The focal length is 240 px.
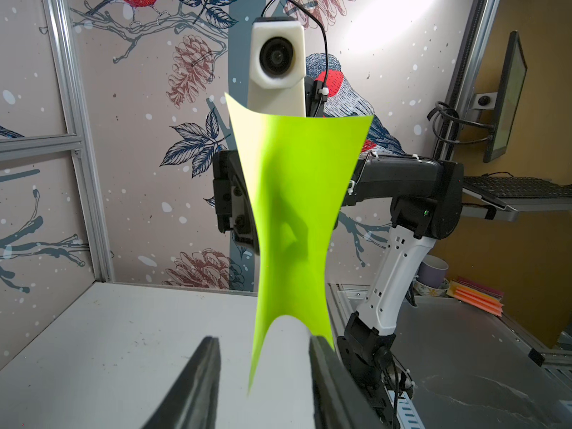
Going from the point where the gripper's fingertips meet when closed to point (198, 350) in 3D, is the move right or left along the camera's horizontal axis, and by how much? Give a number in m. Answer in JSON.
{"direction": "left", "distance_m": 0.023}

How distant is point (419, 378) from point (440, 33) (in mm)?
774

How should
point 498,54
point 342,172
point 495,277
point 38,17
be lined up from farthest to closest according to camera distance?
point 495,277 → point 498,54 → point 38,17 → point 342,172

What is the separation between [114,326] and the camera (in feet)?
1.93

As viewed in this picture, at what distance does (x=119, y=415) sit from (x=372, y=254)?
75.4cm

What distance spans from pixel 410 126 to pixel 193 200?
659 mm

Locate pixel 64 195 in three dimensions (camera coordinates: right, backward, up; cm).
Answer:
(-63.3, -63.8, 5.2)

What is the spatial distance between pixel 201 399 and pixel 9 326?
0.78 m

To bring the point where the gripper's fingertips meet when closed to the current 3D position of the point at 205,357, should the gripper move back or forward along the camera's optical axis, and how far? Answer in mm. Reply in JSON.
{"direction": "back", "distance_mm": 18}

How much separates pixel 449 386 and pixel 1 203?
3.468 ft

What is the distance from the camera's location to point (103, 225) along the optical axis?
0.73m

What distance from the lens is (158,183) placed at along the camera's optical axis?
27.50 inches

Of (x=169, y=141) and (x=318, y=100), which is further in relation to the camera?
(x=169, y=141)

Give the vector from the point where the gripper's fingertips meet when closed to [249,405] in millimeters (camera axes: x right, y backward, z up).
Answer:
(-66, -378, -300)

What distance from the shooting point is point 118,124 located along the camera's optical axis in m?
0.64

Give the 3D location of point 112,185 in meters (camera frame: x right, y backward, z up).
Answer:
(-0.531, -0.691, 0.083)

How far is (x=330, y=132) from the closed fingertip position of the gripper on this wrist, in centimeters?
8.4

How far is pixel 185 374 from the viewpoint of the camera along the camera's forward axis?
0.249 feet

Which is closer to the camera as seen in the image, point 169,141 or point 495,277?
point 169,141

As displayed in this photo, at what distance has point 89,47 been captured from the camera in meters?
0.57

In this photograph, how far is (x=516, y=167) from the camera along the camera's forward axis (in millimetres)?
793

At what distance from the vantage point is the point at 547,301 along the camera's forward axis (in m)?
0.98

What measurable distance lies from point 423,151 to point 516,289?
25.44 inches

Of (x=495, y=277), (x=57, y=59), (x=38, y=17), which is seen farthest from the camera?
(x=495, y=277)

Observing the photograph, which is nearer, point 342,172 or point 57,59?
point 342,172

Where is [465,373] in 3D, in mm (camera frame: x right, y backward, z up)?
(416, -606, -347)

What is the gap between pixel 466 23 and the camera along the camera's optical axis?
2.029 feet
